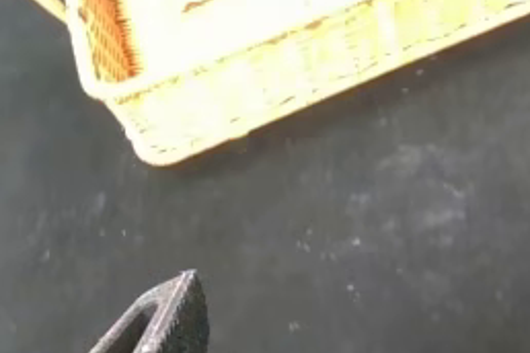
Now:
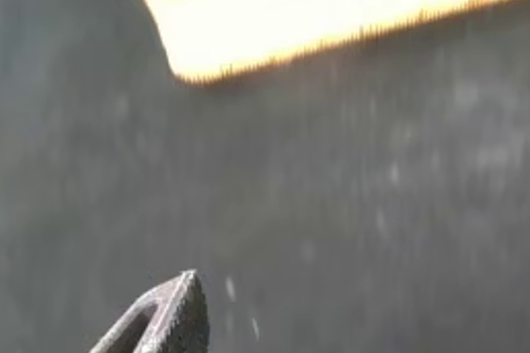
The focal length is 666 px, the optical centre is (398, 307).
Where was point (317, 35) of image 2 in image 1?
[268, 112]
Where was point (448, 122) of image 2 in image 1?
[397, 184]
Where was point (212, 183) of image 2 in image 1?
[196, 266]
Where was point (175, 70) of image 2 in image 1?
[142, 158]
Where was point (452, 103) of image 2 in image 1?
[398, 165]
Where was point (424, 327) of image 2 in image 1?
out of view
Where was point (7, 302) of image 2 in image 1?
out of view
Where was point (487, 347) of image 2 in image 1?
out of view
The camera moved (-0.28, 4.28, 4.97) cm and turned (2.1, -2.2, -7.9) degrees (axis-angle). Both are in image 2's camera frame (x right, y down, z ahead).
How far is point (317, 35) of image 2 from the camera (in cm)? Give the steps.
Same point in image 1: (268, 112)
Lens distortion: small
Corrected for the turn = (268, 112) rotated by (-2.1, 2.2, 7.9) degrees = (321, 125)
Parallax in y = 125 - 35 = 90 px
Pixels from centre = 125 - 307 = -182 px
Depth = (focal length × move down - pixels from centre × move ahead) / parallax = (666 × 4.28 - (-182) × 4.97) / 90 = (2850.48 - (-904.54)) / 90 = 3755.02 / 90 = 41.7 cm
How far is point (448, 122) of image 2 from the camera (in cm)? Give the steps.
Same point in image 1: (397, 184)
Lens distortion: small
Corrected for the turn = (397, 184) rotated by (-2.1, 2.2, 7.9) degrees = (438, 212)
Parallax in y = 212 - 122 = 90 px
Pixels from centre = 212 - 307 = -95 px
Depth = (focal length × move down - pixels from centre × move ahead) / parallax = (666 × 4.28 - (-95) × 4.97) / 90 = (2850.48 - (-472.15)) / 90 = 3322.63 / 90 = 36.9 cm
